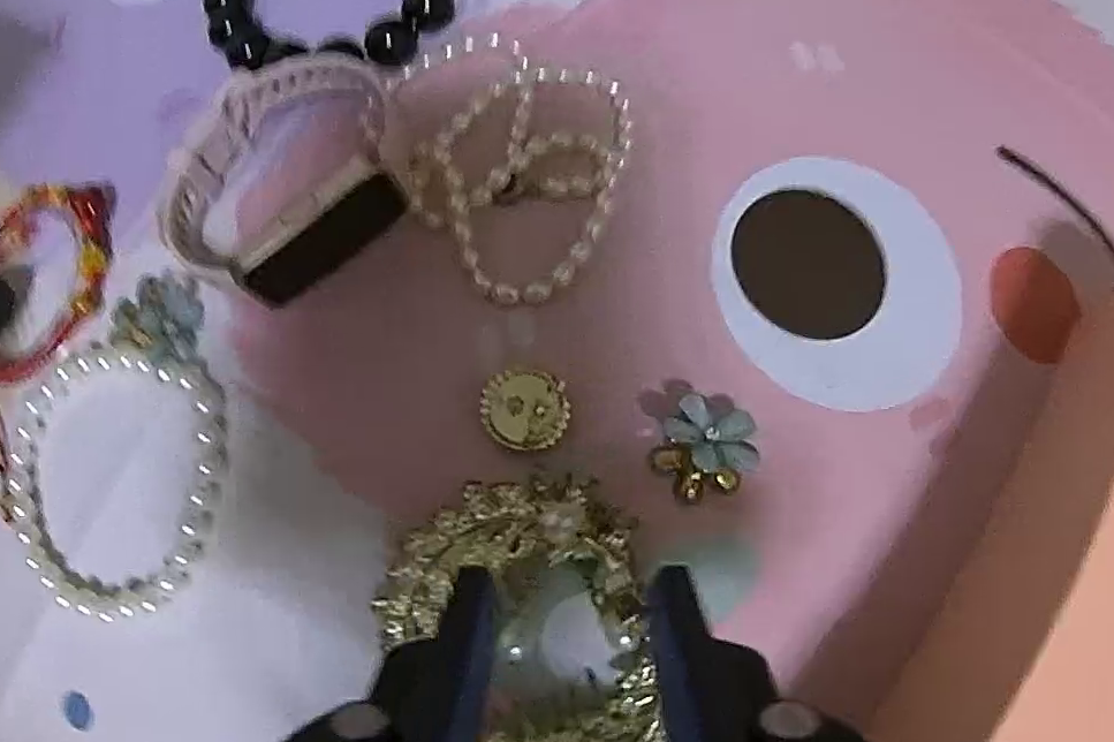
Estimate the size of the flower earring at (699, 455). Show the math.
Physical span: about 2.2 cm
Edges: (674, 489), (737, 408)
Span in pixels = sqrt((737 - 674)^2 + (489 - 408)^2) = 103 px
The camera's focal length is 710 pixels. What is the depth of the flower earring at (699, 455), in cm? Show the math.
Depth = focal length * physical span / span in pixels = 710 * 2.2 / 103 = 15.2 cm
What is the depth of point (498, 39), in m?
0.18
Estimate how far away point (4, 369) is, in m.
0.16
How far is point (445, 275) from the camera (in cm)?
16.5
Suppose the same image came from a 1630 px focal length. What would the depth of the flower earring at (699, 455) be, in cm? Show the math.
Depth = focal length * physical span / span in pixels = 1630 * 2.2 / 103 = 34.8 cm
